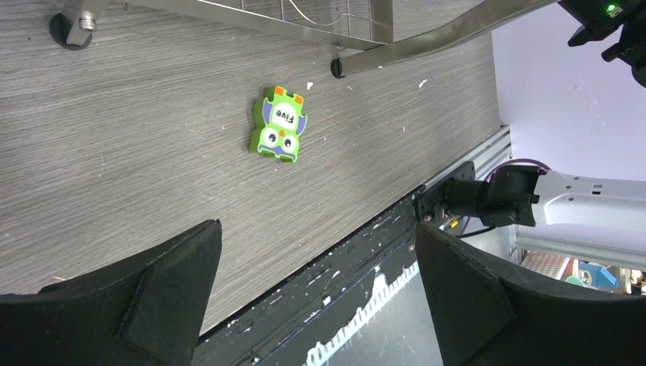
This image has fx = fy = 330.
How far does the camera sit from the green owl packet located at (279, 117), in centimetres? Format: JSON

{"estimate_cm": 32.7}

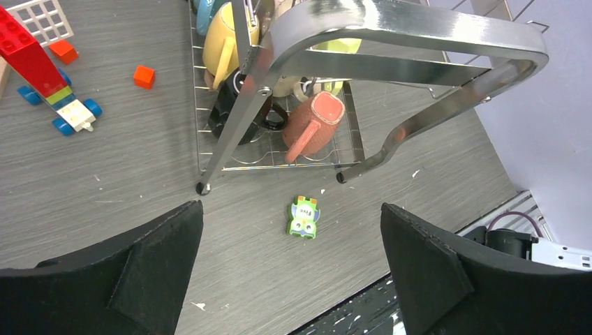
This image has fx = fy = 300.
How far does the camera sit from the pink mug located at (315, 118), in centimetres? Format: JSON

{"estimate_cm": 43.6}

